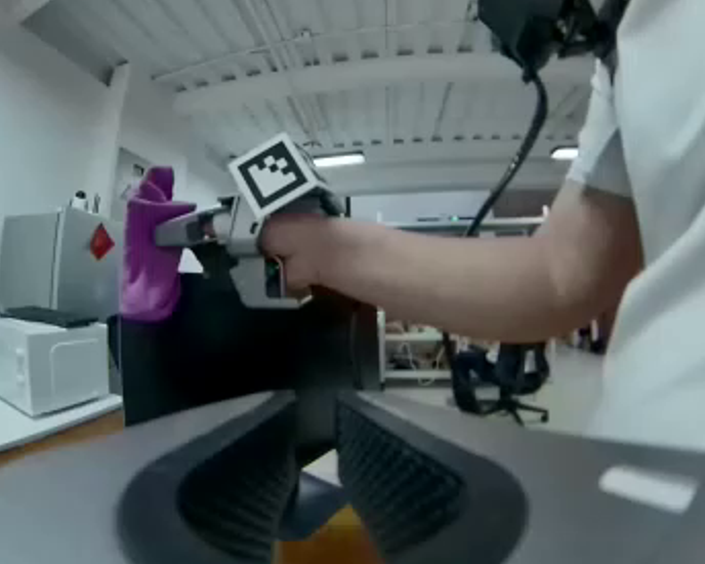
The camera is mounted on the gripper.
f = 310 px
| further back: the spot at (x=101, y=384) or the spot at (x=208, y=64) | the spot at (x=208, y=64) |
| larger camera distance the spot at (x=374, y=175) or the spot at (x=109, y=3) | the spot at (x=374, y=175) |
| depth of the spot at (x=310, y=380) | 55.6 cm |
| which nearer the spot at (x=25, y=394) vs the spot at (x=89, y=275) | the spot at (x=25, y=394) |
